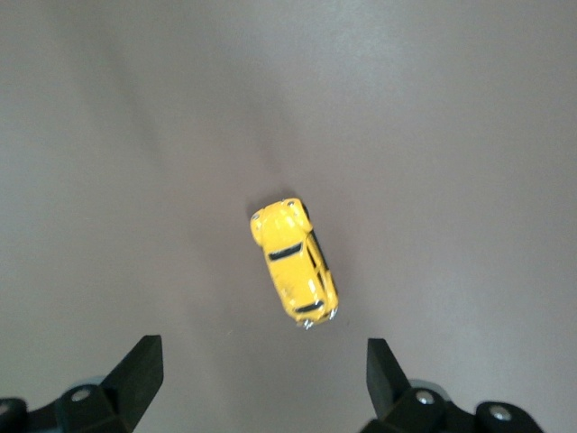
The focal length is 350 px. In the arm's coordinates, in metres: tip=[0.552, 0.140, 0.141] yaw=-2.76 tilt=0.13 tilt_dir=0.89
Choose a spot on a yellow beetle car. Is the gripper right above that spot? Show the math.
Yellow beetle car: pixel (281, 225)
Going straight down, the gripper lands at: (291, 270)
Gap right in the picture ≈ -0.008 m
Gap up in the picture ≈ 0.033 m
Picture right, in the arm's axes = (cos(yaw), sin(yaw)) = (cos(-2.76), sin(-2.76)) = (-0.928, -0.372)
Picture up, in the arm's axes = (-sin(yaw), cos(yaw)) = (0.372, -0.928)
Move = gap right * picture right + gap up * picture up = -0.008 * (-0.928, -0.372) + 0.033 * (0.372, -0.928) = (0.020, -0.028) m
Goal = tip + move = (0.552, 0.140) + (0.020, -0.028) = (0.572, 0.112) m
Distance to move = sqrt(0.020^2 + (-0.028)^2) = 0.034 m
Lined up (within 0.02 m)? 0.034 >= 0.02, so no
